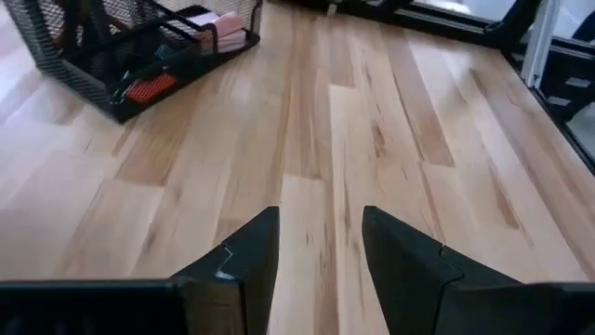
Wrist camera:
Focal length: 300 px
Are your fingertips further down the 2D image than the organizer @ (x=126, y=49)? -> yes
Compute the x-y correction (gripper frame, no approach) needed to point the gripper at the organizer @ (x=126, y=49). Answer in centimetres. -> left 17.5, up 6.6
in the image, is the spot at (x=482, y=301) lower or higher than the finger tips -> lower
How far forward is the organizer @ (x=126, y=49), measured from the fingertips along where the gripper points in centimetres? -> 20.8
